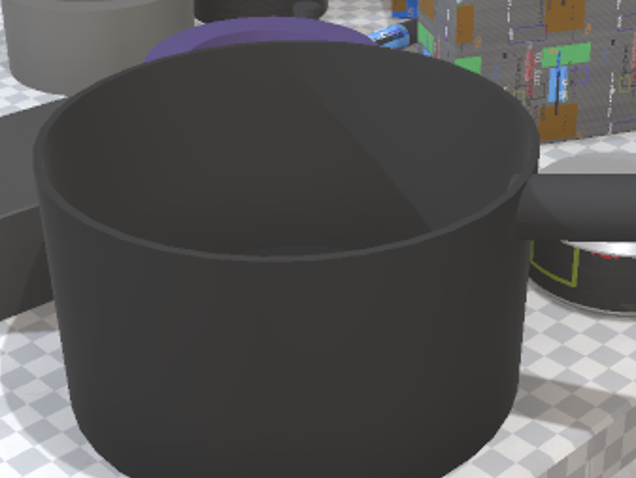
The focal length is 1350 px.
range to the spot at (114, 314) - 42 centimeters
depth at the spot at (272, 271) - 39 centimeters
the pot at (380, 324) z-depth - 40 centimeters
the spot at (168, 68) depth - 52 centimeters
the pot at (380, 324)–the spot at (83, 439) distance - 13 centimeters
